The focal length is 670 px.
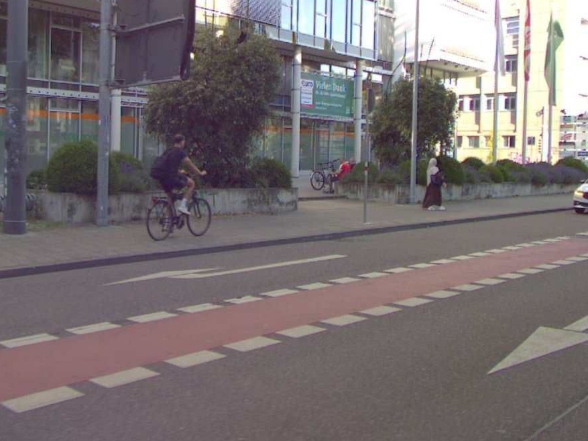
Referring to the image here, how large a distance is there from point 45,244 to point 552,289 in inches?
280

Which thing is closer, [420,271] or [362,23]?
[420,271]

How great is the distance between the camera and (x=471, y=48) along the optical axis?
4473cm

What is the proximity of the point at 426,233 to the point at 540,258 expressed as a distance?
3.72 m

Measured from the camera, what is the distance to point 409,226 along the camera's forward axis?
17.2 m

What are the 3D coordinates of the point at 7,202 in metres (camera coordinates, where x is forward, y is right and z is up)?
(11.08, -5.03, 0.28)

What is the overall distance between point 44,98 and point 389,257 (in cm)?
1646

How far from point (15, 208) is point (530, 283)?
800 cm

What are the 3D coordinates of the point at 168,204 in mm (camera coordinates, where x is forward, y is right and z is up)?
(12120, -2286, 276)

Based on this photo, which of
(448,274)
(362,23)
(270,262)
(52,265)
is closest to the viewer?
(52,265)

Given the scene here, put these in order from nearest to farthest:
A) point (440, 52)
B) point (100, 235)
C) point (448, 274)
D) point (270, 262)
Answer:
point (448, 274), point (270, 262), point (100, 235), point (440, 52)

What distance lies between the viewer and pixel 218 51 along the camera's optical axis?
51.4 feet

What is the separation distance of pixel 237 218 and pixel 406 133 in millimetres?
11830

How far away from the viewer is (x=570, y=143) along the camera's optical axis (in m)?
42.7

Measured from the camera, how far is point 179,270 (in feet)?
30.9

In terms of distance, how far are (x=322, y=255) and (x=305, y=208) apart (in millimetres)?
7071

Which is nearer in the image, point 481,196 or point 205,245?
point 205,245

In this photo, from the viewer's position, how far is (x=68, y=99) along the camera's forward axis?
23.8m

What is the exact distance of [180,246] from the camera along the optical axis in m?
11.2

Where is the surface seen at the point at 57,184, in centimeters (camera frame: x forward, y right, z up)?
(1286, -474, 66)

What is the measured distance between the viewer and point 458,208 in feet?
71.1

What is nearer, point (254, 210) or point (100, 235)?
point (100, 235)

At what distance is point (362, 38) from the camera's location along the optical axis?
3524cm
